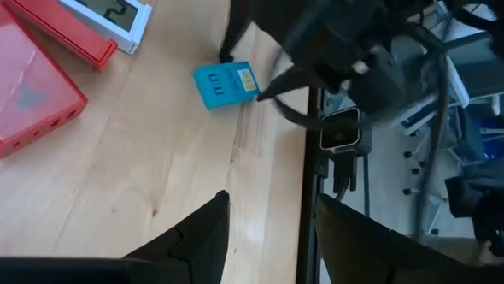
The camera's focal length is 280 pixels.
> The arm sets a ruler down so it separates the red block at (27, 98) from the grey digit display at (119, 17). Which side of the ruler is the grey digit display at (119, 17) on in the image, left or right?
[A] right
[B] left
A
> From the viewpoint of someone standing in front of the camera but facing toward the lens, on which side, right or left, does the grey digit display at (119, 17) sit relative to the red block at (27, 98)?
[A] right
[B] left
B
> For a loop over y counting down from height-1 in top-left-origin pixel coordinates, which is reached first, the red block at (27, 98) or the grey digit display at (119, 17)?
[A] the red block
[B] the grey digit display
A
